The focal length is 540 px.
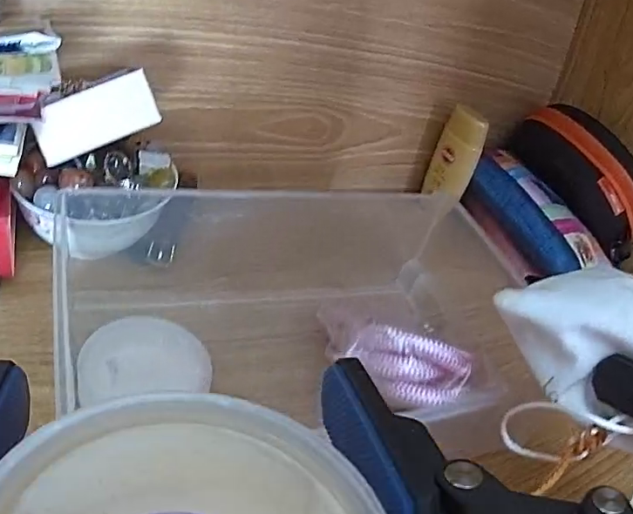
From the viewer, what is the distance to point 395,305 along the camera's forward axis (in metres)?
0.380

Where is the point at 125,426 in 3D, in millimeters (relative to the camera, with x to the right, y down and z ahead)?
(-28, 26, 75)

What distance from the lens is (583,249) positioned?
411mm

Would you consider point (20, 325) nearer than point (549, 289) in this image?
No

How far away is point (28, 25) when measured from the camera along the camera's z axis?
0.248 meters

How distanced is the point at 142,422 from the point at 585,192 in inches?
17.77

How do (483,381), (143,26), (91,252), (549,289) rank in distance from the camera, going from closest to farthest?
(549,289)
(483,381)
(91,252)
(143,26)

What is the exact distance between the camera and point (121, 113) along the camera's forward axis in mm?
280

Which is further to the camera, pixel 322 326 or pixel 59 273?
pixel 322 326

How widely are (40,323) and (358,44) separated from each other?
1.018 ft

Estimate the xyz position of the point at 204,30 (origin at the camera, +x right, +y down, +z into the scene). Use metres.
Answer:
(-0.072, -0.157, 0.341)

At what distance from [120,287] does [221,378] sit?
0.288 feet

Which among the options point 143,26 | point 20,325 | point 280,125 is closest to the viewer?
point 20,325

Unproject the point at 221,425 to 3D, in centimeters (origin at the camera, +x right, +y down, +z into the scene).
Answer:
(-1.4, 2.7, 8.2)

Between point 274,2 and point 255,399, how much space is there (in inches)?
10.49

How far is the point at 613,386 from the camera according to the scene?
0.575ft

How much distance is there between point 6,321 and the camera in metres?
0.264

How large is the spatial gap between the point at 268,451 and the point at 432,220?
1.016 feet

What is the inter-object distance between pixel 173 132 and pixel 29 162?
12.4 cm

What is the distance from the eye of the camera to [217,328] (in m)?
0.315

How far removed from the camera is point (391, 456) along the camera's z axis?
0.088m

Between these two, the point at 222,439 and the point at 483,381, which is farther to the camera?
the point at 483,381

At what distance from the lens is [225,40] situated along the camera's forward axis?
0.354m
